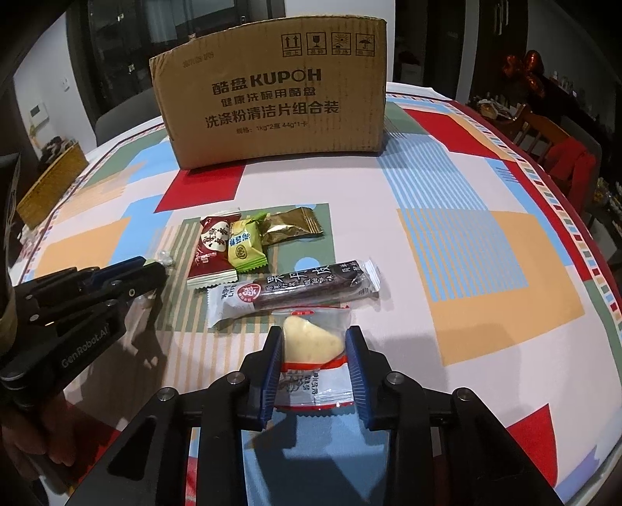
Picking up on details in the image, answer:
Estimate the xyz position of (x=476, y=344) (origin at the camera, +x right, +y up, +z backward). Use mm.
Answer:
(98, -46, -116)

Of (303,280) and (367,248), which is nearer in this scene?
(303,280)

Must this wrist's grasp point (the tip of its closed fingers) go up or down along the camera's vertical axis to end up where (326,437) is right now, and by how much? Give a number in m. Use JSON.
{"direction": "down", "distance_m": 0.045}

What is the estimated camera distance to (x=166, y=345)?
12.7 centimetres

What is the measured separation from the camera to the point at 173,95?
159mm

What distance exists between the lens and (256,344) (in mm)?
127

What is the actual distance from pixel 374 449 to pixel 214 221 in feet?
0.569

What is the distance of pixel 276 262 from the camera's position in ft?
0.523

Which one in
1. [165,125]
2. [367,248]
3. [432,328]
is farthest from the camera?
[165,125]

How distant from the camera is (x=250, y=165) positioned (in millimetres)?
238

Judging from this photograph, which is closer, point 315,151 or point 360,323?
point 360,323

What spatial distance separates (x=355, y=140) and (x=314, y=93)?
65 mm

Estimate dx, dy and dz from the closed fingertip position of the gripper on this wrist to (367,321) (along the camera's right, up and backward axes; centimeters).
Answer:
(2.9, 0.6, -0.3)

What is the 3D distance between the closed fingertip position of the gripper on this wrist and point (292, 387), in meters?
0.035

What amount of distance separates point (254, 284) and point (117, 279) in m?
0.091

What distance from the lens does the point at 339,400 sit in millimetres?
97

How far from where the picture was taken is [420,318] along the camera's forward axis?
0.130 m

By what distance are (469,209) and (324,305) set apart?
164mm

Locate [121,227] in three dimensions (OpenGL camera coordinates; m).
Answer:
(-0.217, 0.046, -0.201)

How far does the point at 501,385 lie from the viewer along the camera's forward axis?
97 mm

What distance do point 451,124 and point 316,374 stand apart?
17.34 inches

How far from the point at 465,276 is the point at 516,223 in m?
0.111

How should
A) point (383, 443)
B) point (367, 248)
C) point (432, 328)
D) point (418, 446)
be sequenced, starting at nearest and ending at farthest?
point (418, 446) → point (383, 443) → point (432, 328) → point (367, 248)

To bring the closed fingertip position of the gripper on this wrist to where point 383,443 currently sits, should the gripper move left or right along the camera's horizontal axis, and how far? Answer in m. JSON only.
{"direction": "right", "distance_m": 0.032}

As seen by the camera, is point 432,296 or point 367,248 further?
point 367,248

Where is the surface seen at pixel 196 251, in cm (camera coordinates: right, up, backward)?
(-7.9, 1.1, -14.7)

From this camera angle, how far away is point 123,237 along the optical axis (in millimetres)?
190
